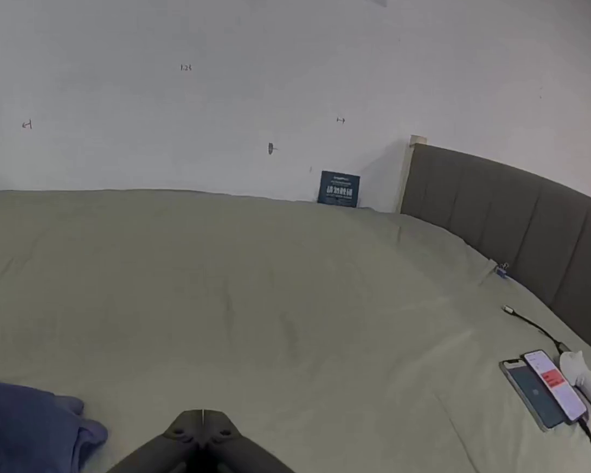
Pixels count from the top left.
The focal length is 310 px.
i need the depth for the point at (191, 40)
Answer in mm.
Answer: About 947 mm
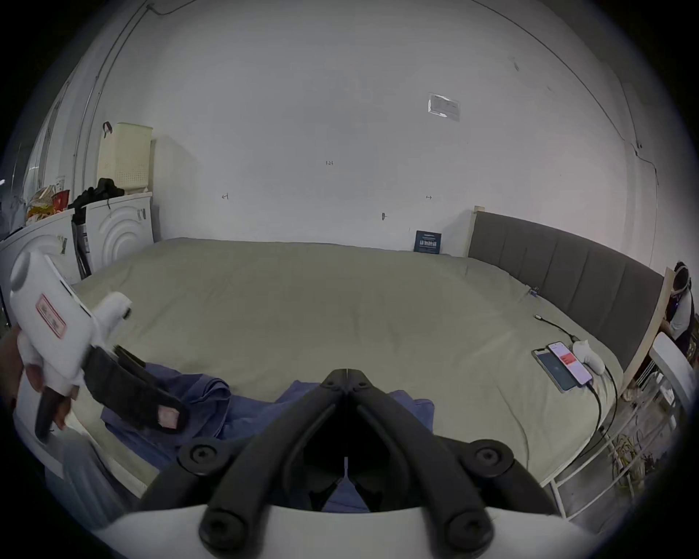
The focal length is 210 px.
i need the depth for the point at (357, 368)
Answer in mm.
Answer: About 320 mm
